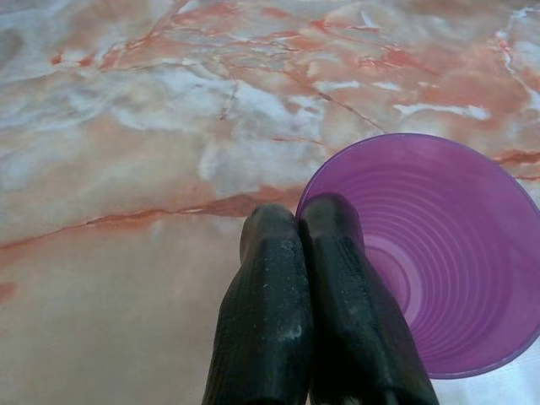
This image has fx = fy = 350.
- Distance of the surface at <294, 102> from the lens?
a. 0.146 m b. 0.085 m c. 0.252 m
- c
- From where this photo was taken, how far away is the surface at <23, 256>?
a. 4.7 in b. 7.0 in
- b
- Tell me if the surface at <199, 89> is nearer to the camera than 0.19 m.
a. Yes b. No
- b
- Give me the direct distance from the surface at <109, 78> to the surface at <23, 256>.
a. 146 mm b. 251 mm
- a
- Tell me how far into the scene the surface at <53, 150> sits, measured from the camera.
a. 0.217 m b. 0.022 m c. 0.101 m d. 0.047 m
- a
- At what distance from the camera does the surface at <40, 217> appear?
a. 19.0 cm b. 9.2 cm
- a
